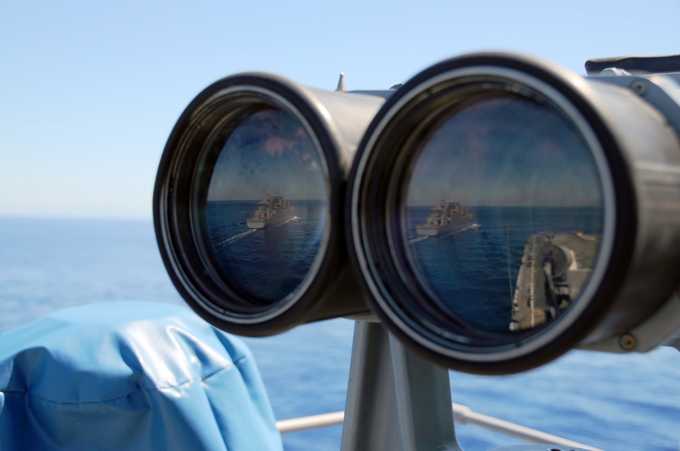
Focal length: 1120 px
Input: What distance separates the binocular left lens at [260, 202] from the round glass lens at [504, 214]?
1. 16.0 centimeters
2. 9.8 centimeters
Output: 1
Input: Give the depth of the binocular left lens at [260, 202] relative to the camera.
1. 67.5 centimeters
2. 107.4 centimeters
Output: 1
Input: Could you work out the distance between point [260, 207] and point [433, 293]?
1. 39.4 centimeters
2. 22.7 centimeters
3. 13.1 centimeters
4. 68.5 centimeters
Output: 3
